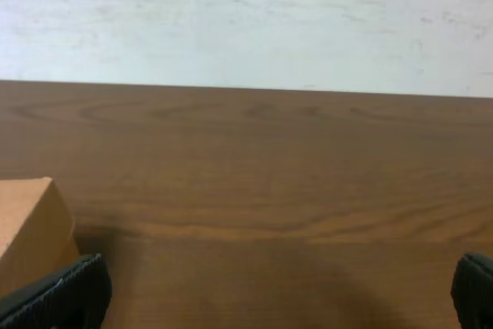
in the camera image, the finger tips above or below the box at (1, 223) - Below.
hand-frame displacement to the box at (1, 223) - Left by 16 cm; down by 5 cm; forward by 9 cm.
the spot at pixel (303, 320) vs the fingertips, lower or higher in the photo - Lower.
